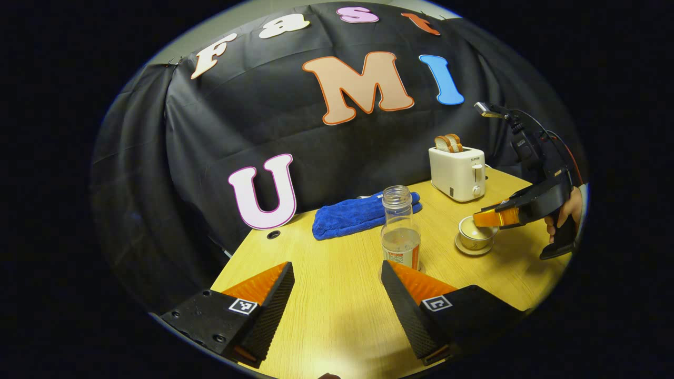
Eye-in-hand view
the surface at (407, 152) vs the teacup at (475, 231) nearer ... the teacup at (475, 231)
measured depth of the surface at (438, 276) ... 8 inches
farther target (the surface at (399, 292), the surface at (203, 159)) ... the surface at (203, 159)
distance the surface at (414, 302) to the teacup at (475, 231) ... 11 inches
